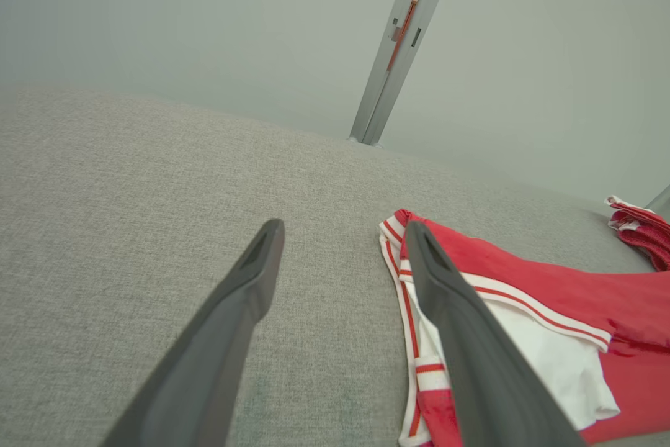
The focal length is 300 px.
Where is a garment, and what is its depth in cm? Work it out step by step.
Pixel: (654, 234)
Edge pixels: (650, 259), (668, 223)
Apparent size = sqrt((668 - 650)^2 + (259 - 223)^2) = 40 px
True size: about 5.3 cm
Distance from the camera = focal length * true size / apparent size = 300 * 5.3 / 40 = 39.8 cm
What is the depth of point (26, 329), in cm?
14.5
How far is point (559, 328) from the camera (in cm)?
21.9
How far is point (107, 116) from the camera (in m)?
0.30
